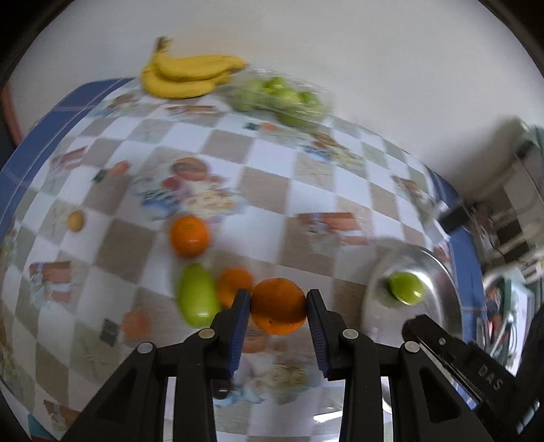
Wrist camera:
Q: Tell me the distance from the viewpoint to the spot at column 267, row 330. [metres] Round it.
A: approx. 0.12 metres
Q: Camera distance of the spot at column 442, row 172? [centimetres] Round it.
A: approx. 45 centimetres
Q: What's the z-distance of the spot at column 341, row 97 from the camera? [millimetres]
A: approx. 364 millimetres
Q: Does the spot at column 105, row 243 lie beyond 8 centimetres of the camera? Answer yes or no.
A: yes
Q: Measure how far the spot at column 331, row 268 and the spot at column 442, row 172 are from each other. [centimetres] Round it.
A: approx. 53 centimetres
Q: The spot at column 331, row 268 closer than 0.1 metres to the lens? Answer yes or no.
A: no
